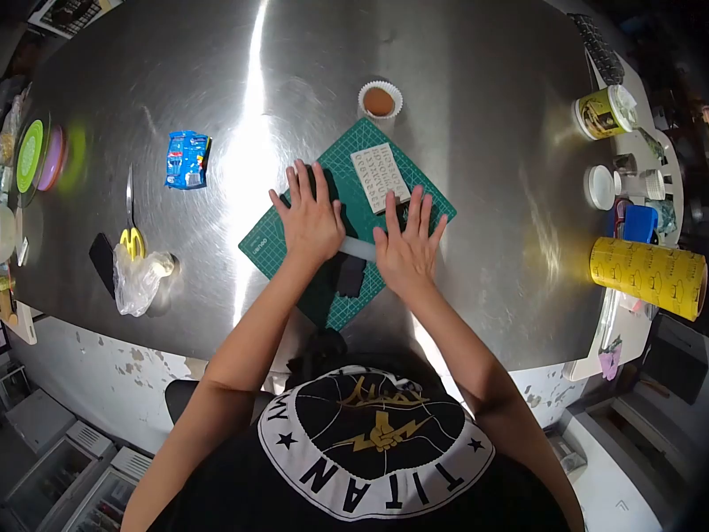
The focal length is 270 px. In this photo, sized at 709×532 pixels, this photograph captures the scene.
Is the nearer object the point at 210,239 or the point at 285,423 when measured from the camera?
the point at 285,423

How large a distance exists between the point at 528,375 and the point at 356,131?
1768 mm

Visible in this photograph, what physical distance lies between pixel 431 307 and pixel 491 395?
0.489 feet

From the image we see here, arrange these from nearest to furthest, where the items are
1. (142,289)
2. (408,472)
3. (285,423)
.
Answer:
(408,472), (285,423), (142,289)

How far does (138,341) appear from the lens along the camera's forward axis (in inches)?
17.07

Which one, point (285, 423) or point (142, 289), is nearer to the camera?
point (285, 423)

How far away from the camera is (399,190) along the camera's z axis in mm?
401

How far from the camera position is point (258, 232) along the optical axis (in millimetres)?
423

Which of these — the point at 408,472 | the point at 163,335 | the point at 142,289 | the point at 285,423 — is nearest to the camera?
the point at 408,472

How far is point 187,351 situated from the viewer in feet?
1.487

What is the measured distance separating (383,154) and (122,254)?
0.477 metres

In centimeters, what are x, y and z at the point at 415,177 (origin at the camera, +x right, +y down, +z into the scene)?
(10.1, -14.4, 41.7)

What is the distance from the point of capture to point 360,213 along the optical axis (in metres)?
0.425

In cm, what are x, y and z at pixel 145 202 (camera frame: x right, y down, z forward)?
(-40.7, -12.9, 40.7)

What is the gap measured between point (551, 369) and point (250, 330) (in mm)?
2015

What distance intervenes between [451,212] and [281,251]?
28.9cm

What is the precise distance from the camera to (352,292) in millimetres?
442

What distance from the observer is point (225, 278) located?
44.4 cm

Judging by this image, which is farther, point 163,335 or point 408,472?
point 163,335

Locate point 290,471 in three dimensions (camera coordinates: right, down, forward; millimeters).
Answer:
(-42, 145, 147)

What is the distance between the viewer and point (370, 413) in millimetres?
226

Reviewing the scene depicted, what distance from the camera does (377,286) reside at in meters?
0.444

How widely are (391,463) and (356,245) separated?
31.5cm
